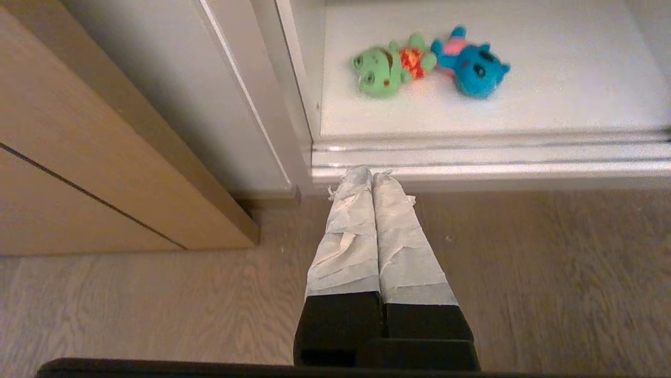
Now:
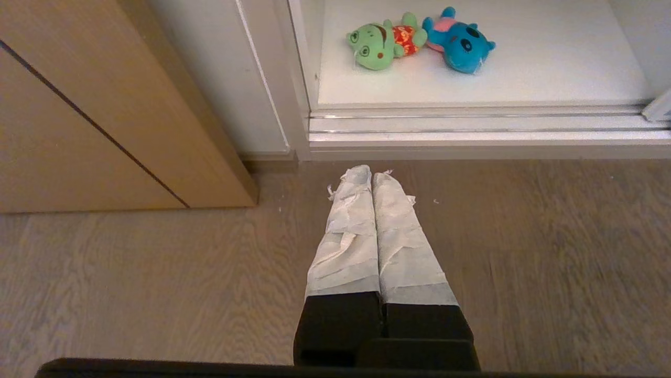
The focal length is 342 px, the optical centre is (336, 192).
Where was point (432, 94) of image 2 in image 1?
[442, 122]
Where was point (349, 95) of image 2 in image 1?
[354, 125]
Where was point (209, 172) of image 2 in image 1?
[205, 223]
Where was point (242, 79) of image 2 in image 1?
[237, 125]
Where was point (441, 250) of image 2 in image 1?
[456, 294]
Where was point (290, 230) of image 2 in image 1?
[294, 273]
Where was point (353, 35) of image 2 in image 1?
[357, 61]
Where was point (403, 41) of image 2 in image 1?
[411, 66]
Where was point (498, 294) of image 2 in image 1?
[518, 343]
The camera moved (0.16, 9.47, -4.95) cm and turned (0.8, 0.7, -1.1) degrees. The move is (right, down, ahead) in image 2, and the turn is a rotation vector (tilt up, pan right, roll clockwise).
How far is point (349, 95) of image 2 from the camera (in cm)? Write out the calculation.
Same point in image 1: (354, 125)
Lens distortion: small
Without the rotation = (354, 125) rotated by (-0.8, -0.7, 1.1) degrees = (351, 130)
Shift in y = 130 - 95 = 35 px
Pixels from centre = 130 - 192 = -62 px
Depth = (focal length * move down - pixels from centre * move ahead) / shift = (342 * 9.47 - (-62) * (-4.95)) / 35 = (3238.74 - 306.9) / 35 = 2931.84 / 35 = 83.8 cm
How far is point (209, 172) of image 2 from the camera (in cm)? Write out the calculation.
Same point in image 1: (205, 223)
Lens distortion: small
Without the rotation = (205, 223) rotated by (-0.8, -0.7, 1.1) degrees = (199, 225)
Shift in y = 225 - 172 = 53 px
Pixels from centre = 225 - 192 = 33 px
Depth = (focal length * move down - pixels from centre * move ahead) / shift = (342 * 9.47 - 33 * (-4.95)) / 53 = (3238.74 - (-163.35)) / 53 = 3402.09 / 53 = 64.2 cm
